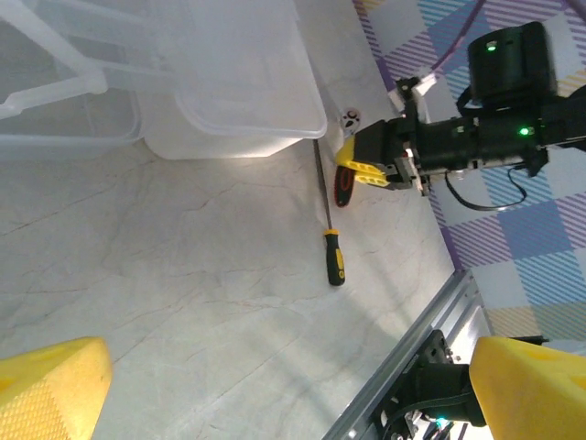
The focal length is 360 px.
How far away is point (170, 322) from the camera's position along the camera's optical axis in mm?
256

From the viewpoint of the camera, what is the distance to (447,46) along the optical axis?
0.617 m

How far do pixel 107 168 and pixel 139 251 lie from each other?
0.063 m

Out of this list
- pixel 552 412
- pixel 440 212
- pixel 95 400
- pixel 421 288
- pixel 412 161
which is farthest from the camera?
pixel 440 212

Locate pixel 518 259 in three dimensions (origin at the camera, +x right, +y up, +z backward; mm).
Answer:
(409, -68, -631)

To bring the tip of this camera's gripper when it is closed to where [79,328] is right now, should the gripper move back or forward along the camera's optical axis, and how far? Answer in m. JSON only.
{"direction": "forward", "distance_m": 0.123}

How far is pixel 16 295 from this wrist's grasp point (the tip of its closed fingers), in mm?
186

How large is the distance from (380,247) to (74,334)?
367 mm

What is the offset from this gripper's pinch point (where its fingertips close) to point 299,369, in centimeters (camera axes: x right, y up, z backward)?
(1.0, -10.1, -23.5)

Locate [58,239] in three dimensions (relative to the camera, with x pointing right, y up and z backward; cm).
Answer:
(-14.2, -1.1, -22.0)

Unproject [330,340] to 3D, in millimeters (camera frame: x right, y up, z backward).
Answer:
(43, -121, -366)

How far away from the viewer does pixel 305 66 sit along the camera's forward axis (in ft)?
1.078

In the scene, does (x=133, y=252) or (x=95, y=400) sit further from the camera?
(x=133, y=252)

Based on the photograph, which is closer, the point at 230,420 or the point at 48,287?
the point at 48,287

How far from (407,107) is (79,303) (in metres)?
0.341

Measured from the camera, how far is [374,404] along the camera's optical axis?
383 millimetres

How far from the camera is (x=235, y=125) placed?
0.249 meters

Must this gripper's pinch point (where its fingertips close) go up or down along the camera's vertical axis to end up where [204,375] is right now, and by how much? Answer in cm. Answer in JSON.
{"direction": "down", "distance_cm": 7.8}

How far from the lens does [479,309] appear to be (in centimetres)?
66.6

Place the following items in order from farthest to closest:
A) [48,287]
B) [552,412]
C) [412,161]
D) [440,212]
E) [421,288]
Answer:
[440,212], [421,288], [412,161], [48,287], [552,412]

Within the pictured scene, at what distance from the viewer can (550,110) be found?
11.76 inches

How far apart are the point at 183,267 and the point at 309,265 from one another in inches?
5.63

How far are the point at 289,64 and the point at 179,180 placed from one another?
0.451 ft

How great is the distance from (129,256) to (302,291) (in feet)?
0.560

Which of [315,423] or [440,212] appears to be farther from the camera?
[440,212]

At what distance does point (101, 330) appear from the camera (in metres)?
0.224

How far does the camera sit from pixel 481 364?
0.089 m
